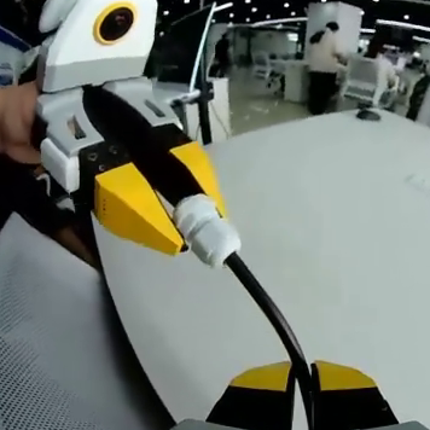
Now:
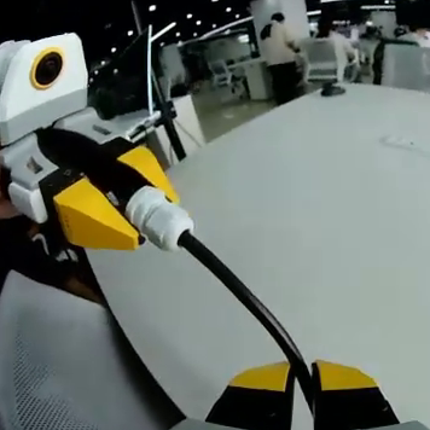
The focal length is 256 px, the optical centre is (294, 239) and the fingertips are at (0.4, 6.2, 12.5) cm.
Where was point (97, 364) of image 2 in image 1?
[82, 332]
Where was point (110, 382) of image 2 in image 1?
[94, 356]
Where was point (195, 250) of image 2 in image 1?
[237, 269]
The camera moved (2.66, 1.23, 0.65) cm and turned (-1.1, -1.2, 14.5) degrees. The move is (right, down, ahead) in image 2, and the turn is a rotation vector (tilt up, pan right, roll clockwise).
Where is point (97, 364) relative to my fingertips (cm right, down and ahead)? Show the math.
Same point in image 1: (82, 332)
Lens distortion: too large to triangulate
Estimated depth ~ 20.9 cm
Right of the camera ~ -23.4 cm
Down from the camera ~ 14.8 cm
From the fingertips = (right, down, depth) - fingertips = (-23.4, 14.8, 20.9) - (0.4, 6.2, 12.5) = (-23.8, 8.6, 8.4) cm
Between the fingers? no
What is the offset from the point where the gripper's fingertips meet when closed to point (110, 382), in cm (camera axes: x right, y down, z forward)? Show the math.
Same point in image 1: (94, 356)
Lens distortion: too large to triangulate
Estimated depth ~ 19.9 cm
Right of the camera ~ -20.7 cm
Down from the camera ~ 16.2 cm
From the fingertips = (right, down, depth) - fingertips = (-20.7, 16.2, 19.9) - (0.4, 6.2, 12.5) = (-21.1, 10.0, 7.4) cm
Between the fingers? no
